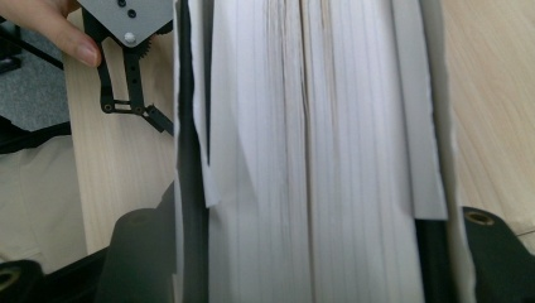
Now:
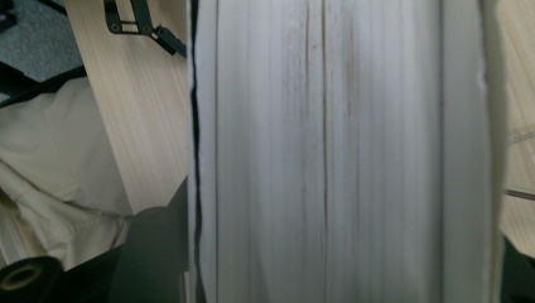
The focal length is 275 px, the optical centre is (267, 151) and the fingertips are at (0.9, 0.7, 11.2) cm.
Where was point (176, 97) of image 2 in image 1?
[157, 171]
